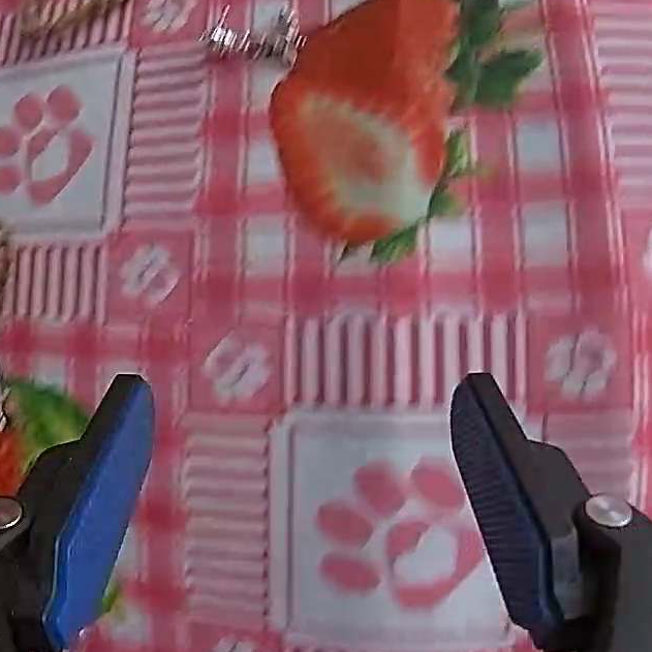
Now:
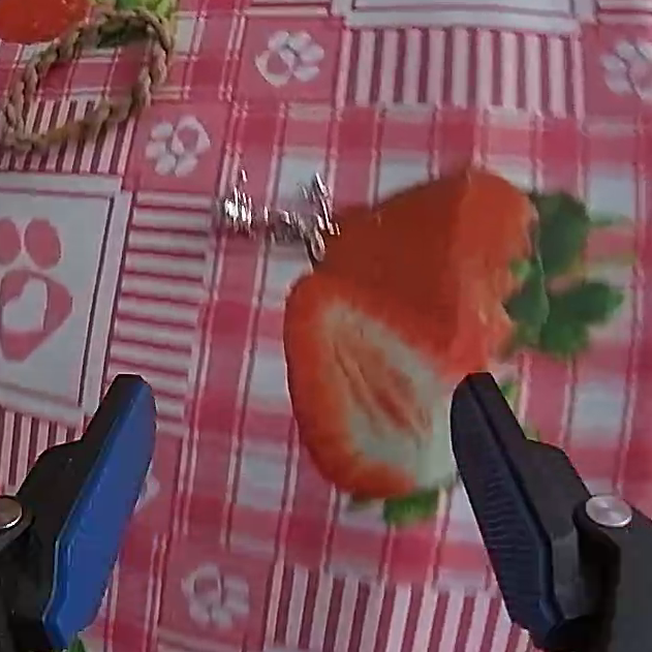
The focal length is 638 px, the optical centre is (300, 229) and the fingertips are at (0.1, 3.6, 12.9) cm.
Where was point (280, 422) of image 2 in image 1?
[276, 196]
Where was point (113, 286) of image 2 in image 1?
[125, 123]
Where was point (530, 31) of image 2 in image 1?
out of view
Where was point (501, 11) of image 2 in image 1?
out of view
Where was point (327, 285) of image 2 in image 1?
[300, 85]
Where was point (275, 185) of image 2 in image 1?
[250, 22]
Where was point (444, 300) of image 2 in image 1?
[396, 80]
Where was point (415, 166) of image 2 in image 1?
out of view
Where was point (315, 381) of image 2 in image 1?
[301, 158]
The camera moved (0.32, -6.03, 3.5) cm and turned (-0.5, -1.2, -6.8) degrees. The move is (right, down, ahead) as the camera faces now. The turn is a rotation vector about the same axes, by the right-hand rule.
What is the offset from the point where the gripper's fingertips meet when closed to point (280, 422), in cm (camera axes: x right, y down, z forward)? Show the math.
Same point in image 1: (276, 196)
Lens distortion: small
Without the rotation = (276, 196) rotated by (0.5, 1.2, 6.8) degrees = (294, 189)
Disparity in y = 189 - 422 = -233 px
Pixels from centre = 189 - 229 = -40 px
Depth = (focal length * move down - pixels from centre * move ahead) / disparity = (638 * (-6.03) - (-40) * 3.5) / (-233) = (-3847.14 - (-140)) / (-233) = -3707.14 / (-233) = 15.9 cm
Right of the camera ~ -0.5 cm
Down from the camera ~ 5.0 cm
Offset = (right, down, depth) - fingertips = (-0.5, 5.0, 15.9) - (0.1, 3.6, 12.9) = (-0.6, 1.4, 3.0) cm
Between the fingers? no
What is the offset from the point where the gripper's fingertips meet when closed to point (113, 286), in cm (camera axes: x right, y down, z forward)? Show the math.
Same point in image 1: (125, 123)
Lens distortion: small
Without the rotation = (125, 123) rotated by (0.5, 1.2, 6.8) degrees = (153, 99)
Disparity in y = 99 - 286 = -187 px
Pixels from centre = 99 - 229 = -130 px
Depth = (focal length * move down - pixels from centre * move ahead) / disparity = (638 * (-6.03) - (-130) * 3.5) / (-187) = (-3847.14 - (-455)) / (-187) = -3392.14 / (-187) = 18.1 cm
Right of the camera ~ -5.5 cm
Down from the camera ~ 1.7 cm
Offset = (right, down, depth) - fingertips = (-5.5, 1.7, 18.1) - (0.1, 3.6, 12.9) = (-5.6, -1.9, 5.2) cm
Between the fingers? no
